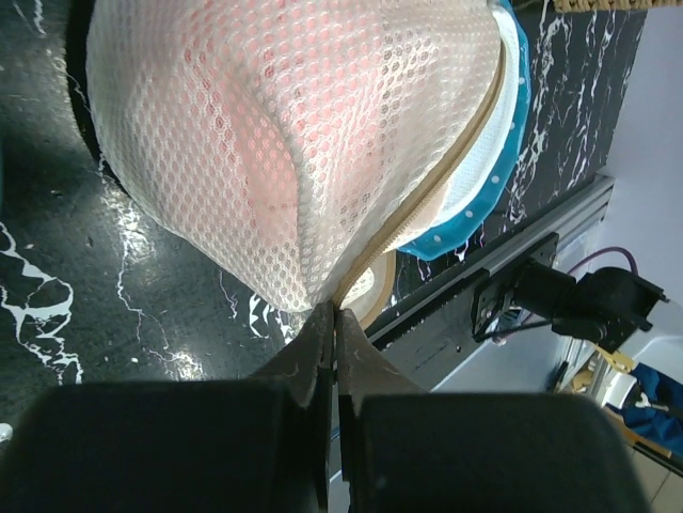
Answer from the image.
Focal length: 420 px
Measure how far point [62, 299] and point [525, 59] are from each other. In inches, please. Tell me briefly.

About 14.4 inches apart.

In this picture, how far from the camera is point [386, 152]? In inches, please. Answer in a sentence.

The camera is 5.6 inches from point [386, 152].

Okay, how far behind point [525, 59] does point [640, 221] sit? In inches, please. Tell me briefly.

About 14.3 inches.

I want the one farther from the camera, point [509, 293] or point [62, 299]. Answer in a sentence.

Point [509, 293], it's more distant.

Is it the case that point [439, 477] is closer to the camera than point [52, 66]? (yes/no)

yes

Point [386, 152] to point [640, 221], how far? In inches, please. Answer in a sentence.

It comes to 29.3 inches.

